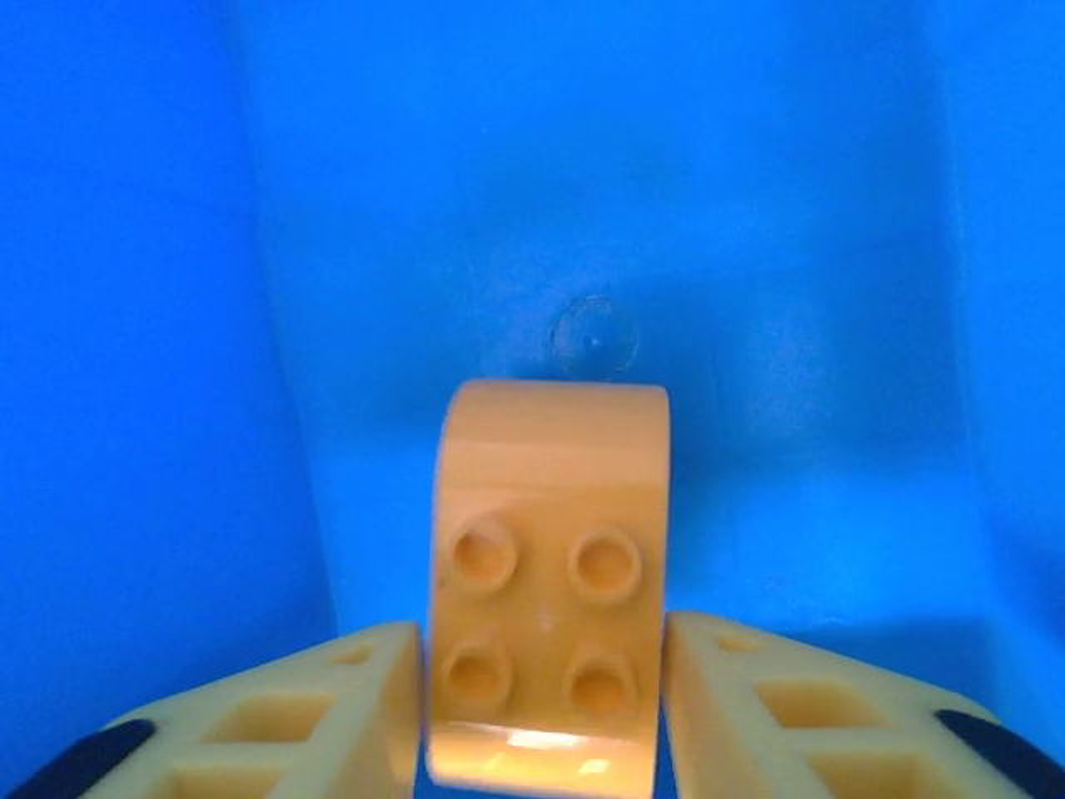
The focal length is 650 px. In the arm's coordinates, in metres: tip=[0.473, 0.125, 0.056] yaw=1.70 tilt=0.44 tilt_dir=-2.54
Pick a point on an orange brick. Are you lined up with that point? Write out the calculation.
Orange brick: at (546, 566)
Going straight down, the gripper lands at: (542, 646)
Gap right in the picture ≈ 0.002 m
Gap up in the picture ≈ 0.015 m
Picture right, in the arm's axes = (cos(yaw), sin(yaw)) = (cos(1.70), sin(1.70)) = (-0.129, 0.992)
Picture up, in the arm's axes = (-sin(yaw), cos(yaw)) = (-0.992, -0.129)
Move = gap right * picture right + gap up * picture up = 0.002 * (-0.129, 0.992) + 0.015 * (-0.992, -0.129) = (-0.015, 0.000) m
Goal = tip + move = (0.473, 0.125) + (-0.015, 0.000) = (0.458, 0.125) m
Length of the move = sqrt((-0.015)^2 + 0.000^2) = 0.015 m
Lined up (within 0.02 m)? 0.015 < 0.02, so yes
